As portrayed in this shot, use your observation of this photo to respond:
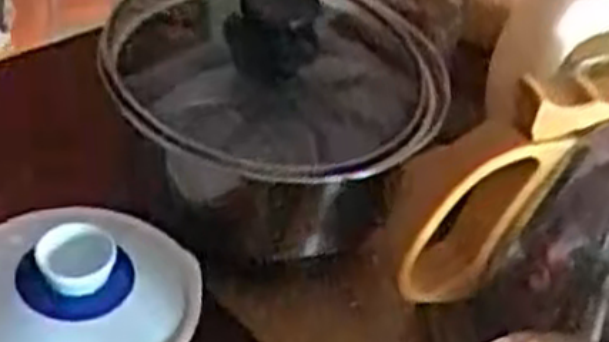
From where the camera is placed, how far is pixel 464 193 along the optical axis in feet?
1.472

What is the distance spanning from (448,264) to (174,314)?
0.379 feet

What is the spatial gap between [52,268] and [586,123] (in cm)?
22.1

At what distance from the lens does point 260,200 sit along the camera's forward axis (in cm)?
52.1

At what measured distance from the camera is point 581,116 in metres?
0.440

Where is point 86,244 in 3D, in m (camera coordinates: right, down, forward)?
(-0.090, 0.030, 0.460)

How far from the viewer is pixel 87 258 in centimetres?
45.7

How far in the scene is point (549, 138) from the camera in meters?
0.442

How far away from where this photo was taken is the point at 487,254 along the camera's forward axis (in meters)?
0.477

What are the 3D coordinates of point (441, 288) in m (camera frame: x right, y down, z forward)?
(0.058, 0.050, 0.483)

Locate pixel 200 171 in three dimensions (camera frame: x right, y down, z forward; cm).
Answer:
(-4.7, 0.0, 50.1)

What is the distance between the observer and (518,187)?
0.454 meters

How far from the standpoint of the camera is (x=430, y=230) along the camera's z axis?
0.452m

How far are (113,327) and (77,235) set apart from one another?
0.136ft

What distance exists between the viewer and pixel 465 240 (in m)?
0.465
